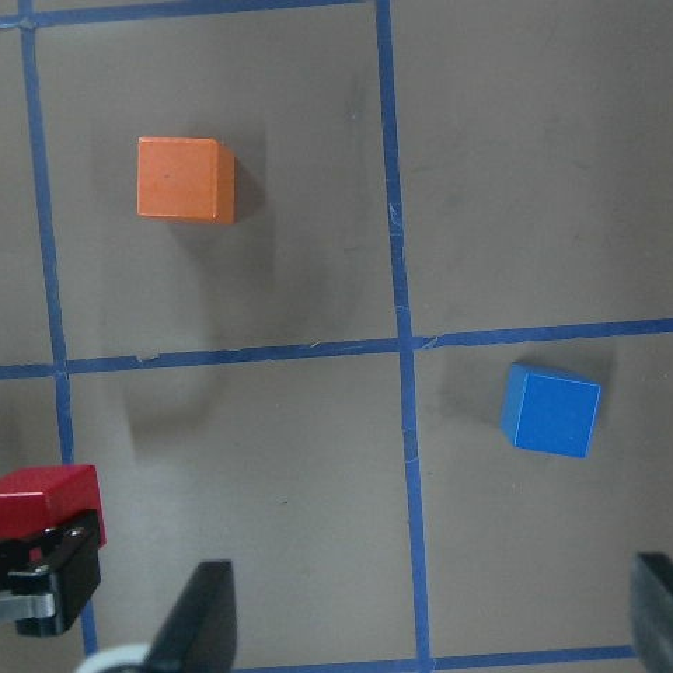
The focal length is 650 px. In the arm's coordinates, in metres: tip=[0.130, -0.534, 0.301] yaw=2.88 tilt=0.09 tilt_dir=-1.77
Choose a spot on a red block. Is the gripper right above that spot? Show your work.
Red block: pixel (30, 501)
Spot straight below the gripper: (401, 407)
Offset right in the image: about -0.193 m
Offset up in the image: about -0.026 m
Image right, in the arm's axes = (cos(yaw), sin(yaw)) = (cos(2.88), sin(2.88)) = (-0.966, 0.259)
Image up, in the arm's axes = (-sin(yaw), cos(yaw)) = (-0.259, -0.966)
Move = offset right * image right + offset up * image up = -0.193 * (-0.966, 0.259) + (-0.026) * (-0.259, -0.966) = (0.193, -0.025) m
New position = tip + move = (0.130, -0.534) + (0.193, -0.025) = (0.323, -0.559) m
Length of the move = sqrt(0.193^2 + (-0.025)^2) = 0.195 m
Lined up (within 0.02 m)? 0.195 >= 0.02, so no
